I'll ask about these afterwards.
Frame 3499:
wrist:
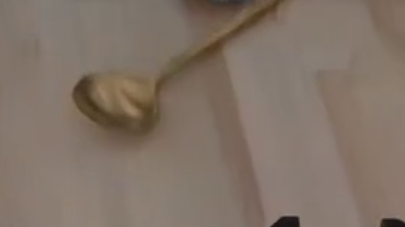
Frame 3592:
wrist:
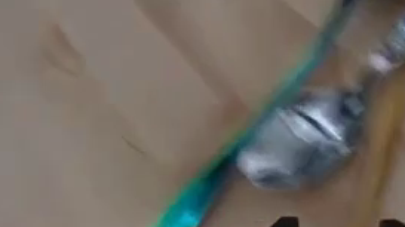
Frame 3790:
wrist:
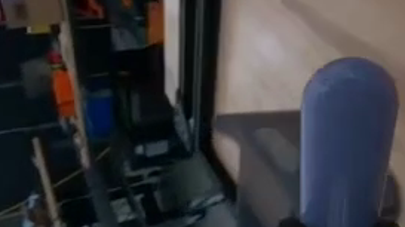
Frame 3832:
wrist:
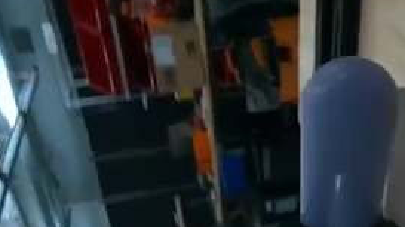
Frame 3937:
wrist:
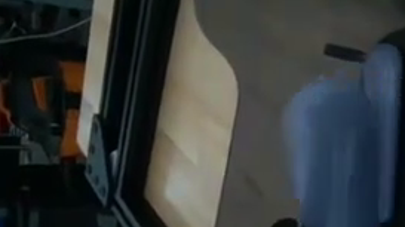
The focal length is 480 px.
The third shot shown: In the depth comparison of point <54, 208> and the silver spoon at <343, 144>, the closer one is the silver spoon at <343, 144>.
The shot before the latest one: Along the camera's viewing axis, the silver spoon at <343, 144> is 3.5 inches out.
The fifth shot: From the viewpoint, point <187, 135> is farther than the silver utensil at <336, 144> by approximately 9.5 inches.
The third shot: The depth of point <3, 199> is 188.3 inches.
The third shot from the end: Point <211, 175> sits 23.7 inches from the camera.
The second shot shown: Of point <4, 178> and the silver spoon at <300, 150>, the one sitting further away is point <4, 178>.
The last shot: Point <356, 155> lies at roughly 3.9 inches from the camera.
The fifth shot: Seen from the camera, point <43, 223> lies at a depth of 97.1 inches.
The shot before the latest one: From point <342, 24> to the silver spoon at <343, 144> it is 15.9 inches.
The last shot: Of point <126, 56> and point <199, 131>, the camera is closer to point <199, 131>.
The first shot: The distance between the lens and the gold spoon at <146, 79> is 10.4 inches.
